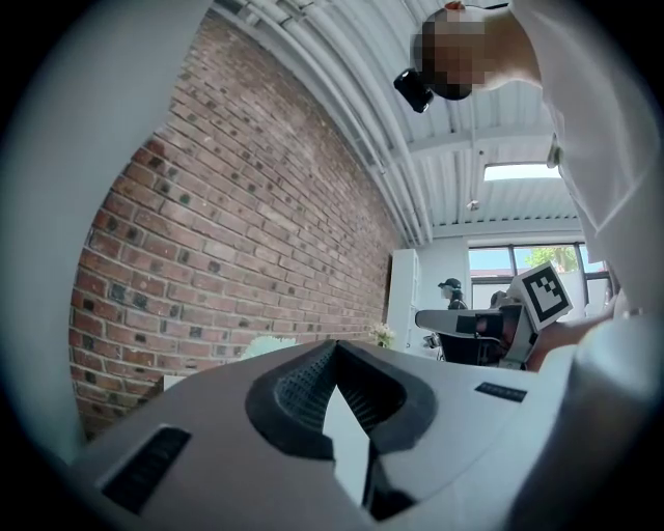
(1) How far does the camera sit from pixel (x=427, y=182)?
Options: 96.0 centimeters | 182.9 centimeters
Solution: 182.9 centimeters
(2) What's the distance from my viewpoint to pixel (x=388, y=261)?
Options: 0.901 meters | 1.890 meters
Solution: 1.890 meters
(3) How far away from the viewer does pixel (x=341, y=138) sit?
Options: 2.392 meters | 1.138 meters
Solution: 1.138 meters
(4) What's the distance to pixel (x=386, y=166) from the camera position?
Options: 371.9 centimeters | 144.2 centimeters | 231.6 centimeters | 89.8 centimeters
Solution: 144.2 centimeters
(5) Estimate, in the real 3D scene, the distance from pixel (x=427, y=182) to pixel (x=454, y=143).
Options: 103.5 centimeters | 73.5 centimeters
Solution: 73.5 centimeters
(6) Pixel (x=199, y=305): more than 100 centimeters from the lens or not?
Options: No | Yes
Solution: No
